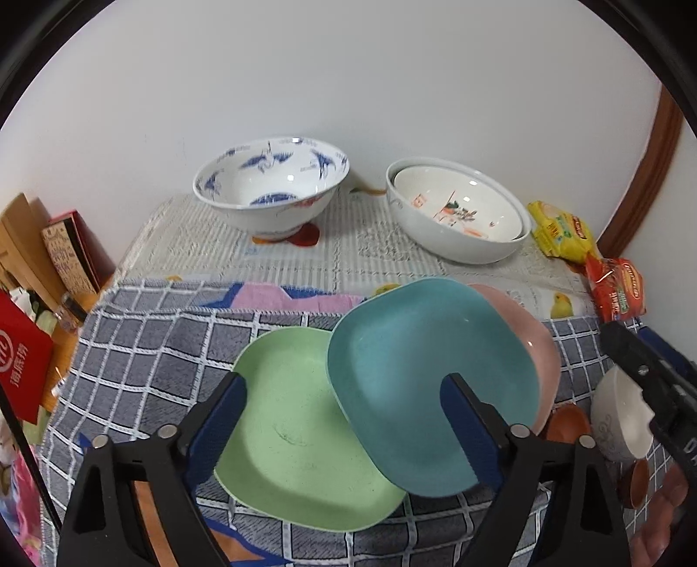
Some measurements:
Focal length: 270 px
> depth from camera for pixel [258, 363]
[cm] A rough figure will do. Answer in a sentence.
Along the camera's viewing axis, pixel [258, 363] is 20 cm out.
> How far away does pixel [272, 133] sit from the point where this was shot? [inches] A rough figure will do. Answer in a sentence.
Measured from the camera, pixel [272, 133] is 13 in away.
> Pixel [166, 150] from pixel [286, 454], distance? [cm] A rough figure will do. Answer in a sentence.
Measured in 3D, the distance from pixel [166, 150] to pixel [286, 454] is 45 cm.
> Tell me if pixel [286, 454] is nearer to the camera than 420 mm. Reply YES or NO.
YES
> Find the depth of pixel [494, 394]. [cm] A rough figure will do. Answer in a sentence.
Along the camera's viewing axis, pixel [494, 394] is 17 cm out.
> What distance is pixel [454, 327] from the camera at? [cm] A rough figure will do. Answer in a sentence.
From where the picture was taken, pixel [454, 327] is about 20 cm away.
